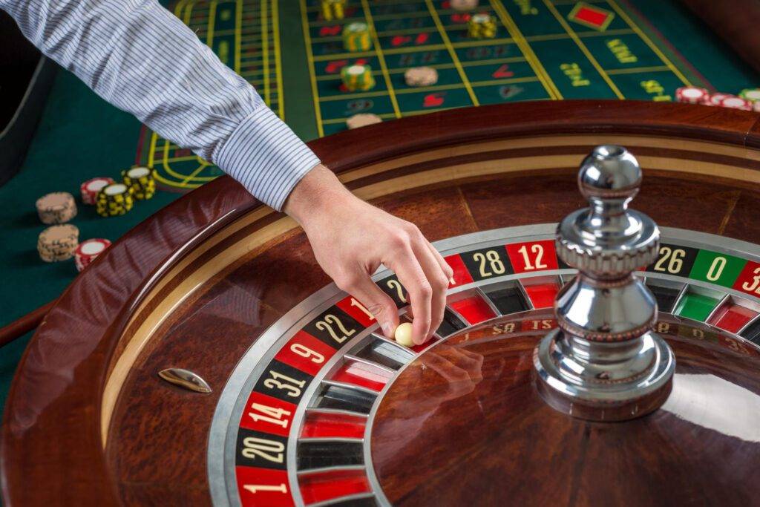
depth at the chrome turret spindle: 899 mm
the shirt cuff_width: 68 mm
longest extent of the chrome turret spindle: 185 mm
